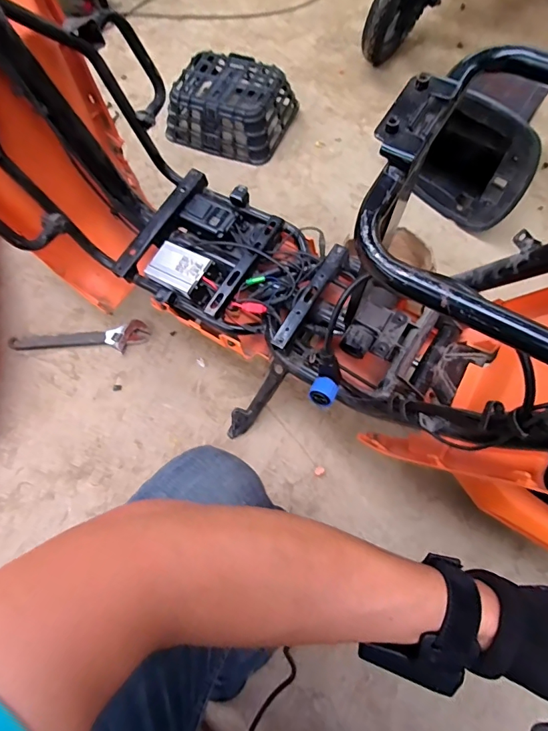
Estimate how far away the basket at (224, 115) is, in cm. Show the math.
Edges: (171, 88), (291, 124)
True size across the view ≈ 33.3 cm
Size in the image = √((291 − 171)² + (124 − 88)²) = 125 px
Focal length ≈ 420 px
Distance = focal length × true size ÷ size in the image = 420 × 33.3 ÷ 125 = 111.9 cm
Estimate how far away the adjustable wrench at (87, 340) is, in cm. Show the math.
Edges: (13, 349), (150, 329)
True size across the view ≈ 29.2 cm
Size in the image = √((150 − 13)² + (349 − 329)²) = 138 px
Distance = focal length × true size ÷ size in the image = 420 × 29.2 ÷ 138 = 88.9 cm
